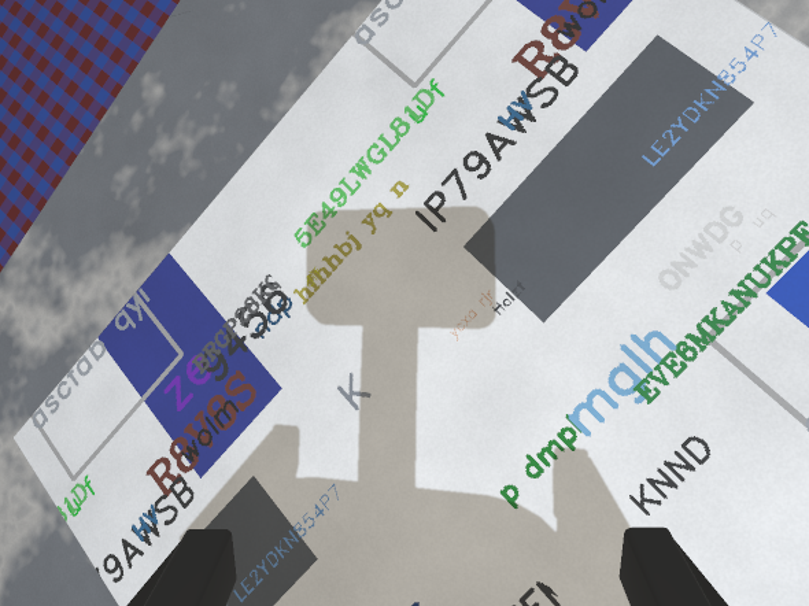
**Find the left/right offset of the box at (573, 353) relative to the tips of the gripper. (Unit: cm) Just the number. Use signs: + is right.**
3.7

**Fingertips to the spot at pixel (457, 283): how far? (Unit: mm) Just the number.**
86

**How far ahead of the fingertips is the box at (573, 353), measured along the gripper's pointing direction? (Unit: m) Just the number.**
0.064

